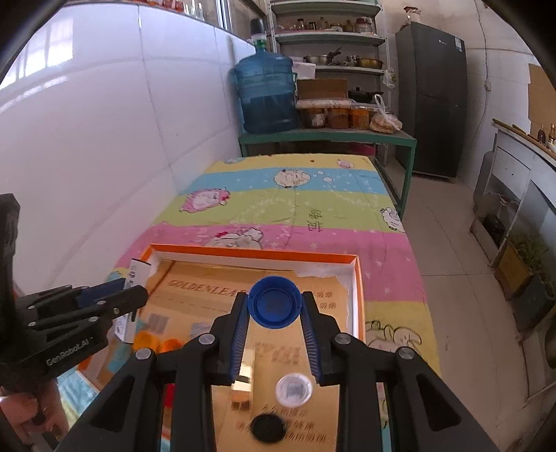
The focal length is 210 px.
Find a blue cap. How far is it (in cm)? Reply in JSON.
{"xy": [275, 301], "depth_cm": 12.3}
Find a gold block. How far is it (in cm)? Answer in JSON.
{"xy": [243, 379], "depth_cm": 15.3}
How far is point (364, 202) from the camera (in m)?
0.376
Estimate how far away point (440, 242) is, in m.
0.957
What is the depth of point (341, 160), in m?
0.555
